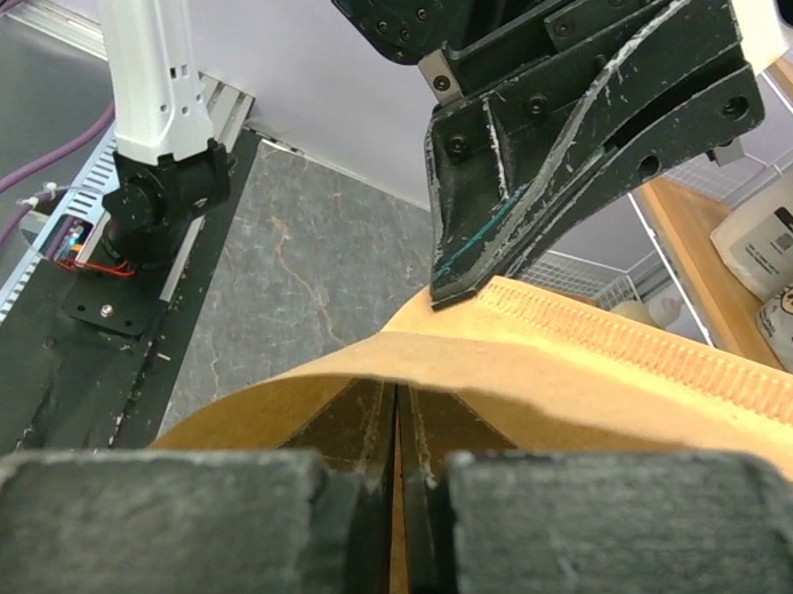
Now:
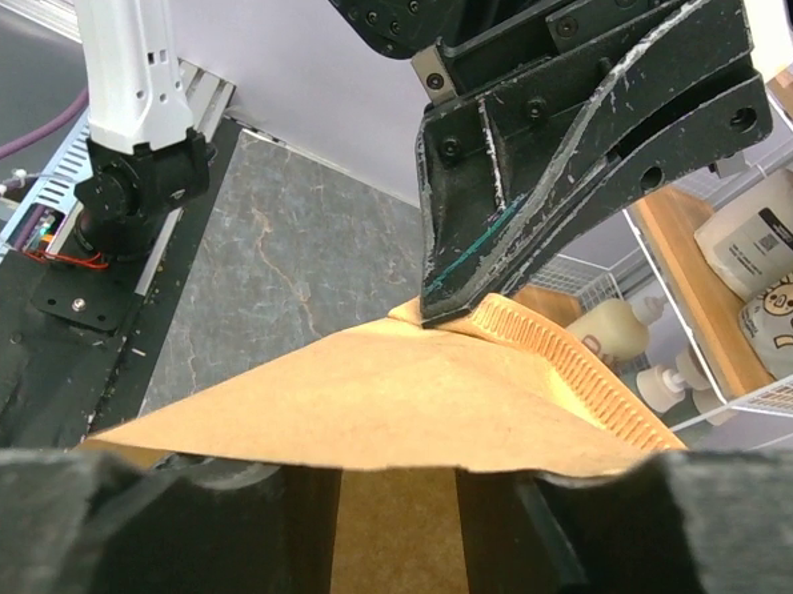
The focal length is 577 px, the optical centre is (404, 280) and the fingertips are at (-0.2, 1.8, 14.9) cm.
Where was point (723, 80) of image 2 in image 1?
[714, 71]
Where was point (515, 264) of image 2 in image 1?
[518, 248]
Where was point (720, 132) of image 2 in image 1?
[714, 121]
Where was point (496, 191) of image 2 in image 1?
[499, 182]
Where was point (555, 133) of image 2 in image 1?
[555, 127]
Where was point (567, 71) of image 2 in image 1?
[565, 68]
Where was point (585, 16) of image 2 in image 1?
[581, 16]
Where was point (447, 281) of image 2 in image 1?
[454, 266]
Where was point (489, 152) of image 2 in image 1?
[493, 147]
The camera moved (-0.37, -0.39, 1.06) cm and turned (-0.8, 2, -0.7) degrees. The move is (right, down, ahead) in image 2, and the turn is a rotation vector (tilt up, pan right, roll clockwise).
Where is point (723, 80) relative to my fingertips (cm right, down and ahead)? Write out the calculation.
In image 1: (714, 71)
Lens distortion: small
With the camera's turn undone = (714, 71) rotated by (0.8, -2, 0.7) degrees = (693, 69)
Parallax in x = 693 − 723 = -30 px
Pixels from centre = 693 − 404 = 289 px
Depth = (focal length × move right − pixels from centre × move ahead) ÷ parallax = (577 × (-0.37) − 289 × 1.06) ÷ (-30) = (-213.49 − 306.34) ÷ (-30) = -519.83 ÷ (-30) = 17.3 cm
Right of the camera ≈ 9.7 cm
Down from the camera ≈ -6.1 cm
From the fingertips = (right, down, depth) − fingertips = (9.7, -6.1, 17.3) − (-0.2, 1.8, 14.9) = (9.9, -7.9, 2.4) cm
Between the fingers? no
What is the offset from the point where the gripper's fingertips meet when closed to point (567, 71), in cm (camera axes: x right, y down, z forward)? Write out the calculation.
In image 1: (565, 68)
Lens distortion: small
With the camera's turn undone = (565, 68) rotated by (0.8, -2, 0.7) degrees = (547, 63)
Parallax in x = 547 − 567 = -20 px
Pixels from centre = 547 − 404 = 143 px
Depth = (focal length × move right − pixels from centre × move ahead) ÷ parallax = (577 × (-0.37) − 143 × 1.06) ÷ (-20) = (-213.49 − 151.58) ÷ (-20) = -365.07 ÷ (-20) = 18.3 cm
Right of the camera = (x − centre x) × depth ÷ focal length = (567 − 404) × 18.3 ÷ 577 = 5.2 cm
Down from the camera = (y − centre y) × depth ÷ focal length = (71 − 280) × 18.3 ÷ 577 = -6.6 cm
From the fingertips = (right, down, depth) − fingertips = (5.2, -6.6, 18.3) − (-0.2, 1.8, 14.9) = (5.4, -8.4, 3.4) cm
Between the fingers? no
